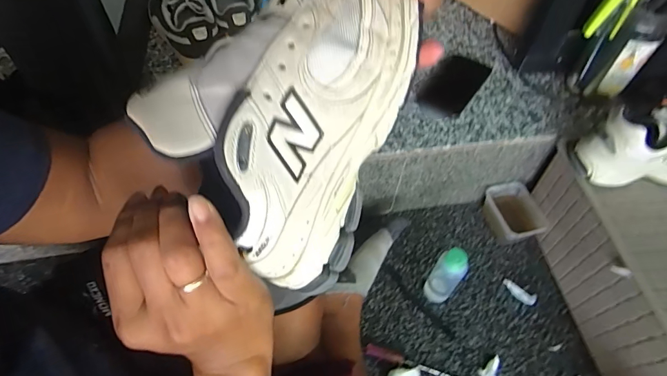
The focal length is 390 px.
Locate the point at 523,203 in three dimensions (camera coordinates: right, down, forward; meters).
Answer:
(0.355, 0.030, 0.736)

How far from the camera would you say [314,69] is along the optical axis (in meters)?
0.204

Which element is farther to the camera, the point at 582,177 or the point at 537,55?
the point at 537,55

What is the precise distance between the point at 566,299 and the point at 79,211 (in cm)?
72.0

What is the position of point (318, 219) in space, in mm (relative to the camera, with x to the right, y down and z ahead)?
(-9, 19, 234)

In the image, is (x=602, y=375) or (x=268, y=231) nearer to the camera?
(x=268, y=231)

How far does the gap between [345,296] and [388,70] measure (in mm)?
459

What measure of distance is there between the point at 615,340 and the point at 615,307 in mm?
53

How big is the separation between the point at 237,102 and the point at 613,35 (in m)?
0.692

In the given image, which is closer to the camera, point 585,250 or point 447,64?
point 585,250

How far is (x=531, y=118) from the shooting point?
2.223 feet

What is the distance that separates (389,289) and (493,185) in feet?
0.916

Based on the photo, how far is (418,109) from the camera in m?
0.682

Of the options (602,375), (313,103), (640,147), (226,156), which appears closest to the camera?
(226,156)

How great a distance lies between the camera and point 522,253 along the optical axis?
0.724 metres

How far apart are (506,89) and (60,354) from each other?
2.448 feet

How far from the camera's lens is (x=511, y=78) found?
0.738 meters

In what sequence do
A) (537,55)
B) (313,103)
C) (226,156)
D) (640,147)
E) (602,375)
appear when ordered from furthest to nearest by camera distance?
(537,55), (602,375), (640,147), (313,103), (226,156)

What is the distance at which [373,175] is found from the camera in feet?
2.158

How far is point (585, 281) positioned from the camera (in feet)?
2.011

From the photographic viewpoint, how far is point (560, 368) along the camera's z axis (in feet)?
2.013

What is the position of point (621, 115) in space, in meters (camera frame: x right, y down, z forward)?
(0.399, -0.100, 0.544)

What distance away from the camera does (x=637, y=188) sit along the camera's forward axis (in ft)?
2.017
